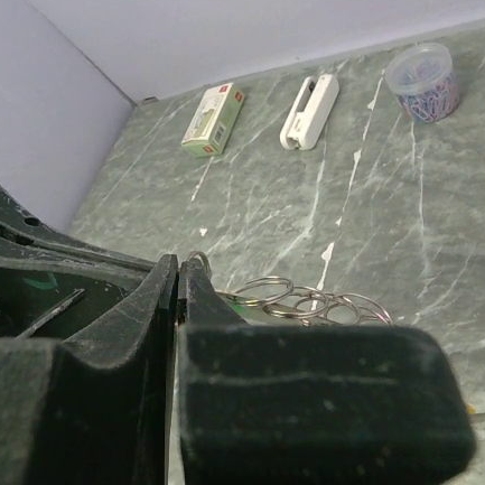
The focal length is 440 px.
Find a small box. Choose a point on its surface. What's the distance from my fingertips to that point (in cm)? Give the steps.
Where the fingertips would meet: at (189, 262), depth ≈ 14.9 cm
Small box: at (212, 120), depth ≈ 62.4 cm
Forward = object depth - fingertip depth = 62.4 - 14.9 = 47.5 cm
Right of the fingertips ≈ 2.2 cm
Down from the fingertips ≈ -14.8 cm
Straight-line distance = √(forward² + right² + down²) = √(47.5² + 2.2² + (-14.8)²) = 49.8 cm
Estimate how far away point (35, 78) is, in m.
0.765
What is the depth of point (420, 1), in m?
0.509
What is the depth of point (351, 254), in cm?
42.2
